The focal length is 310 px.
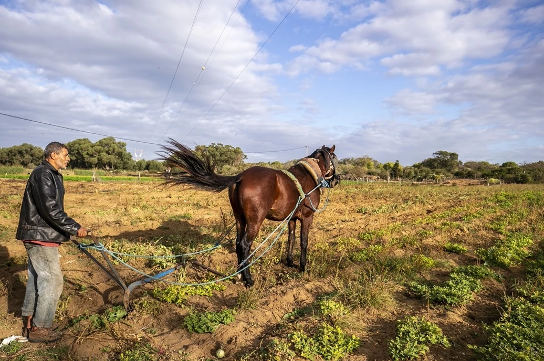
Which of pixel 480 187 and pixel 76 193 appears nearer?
pixel 76 193

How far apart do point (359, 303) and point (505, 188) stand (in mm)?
21826

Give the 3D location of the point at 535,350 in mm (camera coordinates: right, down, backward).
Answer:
(2556, 1655, -3151)

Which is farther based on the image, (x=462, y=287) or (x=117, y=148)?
(x=117, y=148)

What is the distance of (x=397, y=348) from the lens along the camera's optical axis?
11.0 feet

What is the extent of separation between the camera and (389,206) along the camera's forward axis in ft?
45.8

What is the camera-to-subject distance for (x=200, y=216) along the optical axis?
1165 cm

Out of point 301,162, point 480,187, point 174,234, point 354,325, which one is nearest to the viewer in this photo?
point 354,325

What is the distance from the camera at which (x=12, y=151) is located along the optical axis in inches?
2540

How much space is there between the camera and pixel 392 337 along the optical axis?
3683 millimetres

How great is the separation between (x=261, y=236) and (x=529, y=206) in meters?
9.07

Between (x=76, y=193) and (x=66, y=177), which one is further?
(x=66, y=177)

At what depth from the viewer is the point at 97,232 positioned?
27.1ft

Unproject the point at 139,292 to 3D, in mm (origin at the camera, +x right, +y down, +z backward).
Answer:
(-2107, 1777, -4881)

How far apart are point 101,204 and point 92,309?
10.6 meters

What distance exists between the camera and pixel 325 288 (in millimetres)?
4991

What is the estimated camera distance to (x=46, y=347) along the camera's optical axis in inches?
139

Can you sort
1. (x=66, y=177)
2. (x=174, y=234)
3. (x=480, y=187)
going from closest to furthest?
(x=174, y=234) → (x=480, y=187) → (x=66, y=177)

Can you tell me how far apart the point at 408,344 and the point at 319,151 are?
435cm

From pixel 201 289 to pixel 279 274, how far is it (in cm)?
168

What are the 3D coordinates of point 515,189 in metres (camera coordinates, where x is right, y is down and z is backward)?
(14.07, 0.53, -18.63)

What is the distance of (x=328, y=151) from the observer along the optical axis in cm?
709

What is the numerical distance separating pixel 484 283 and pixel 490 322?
125cm
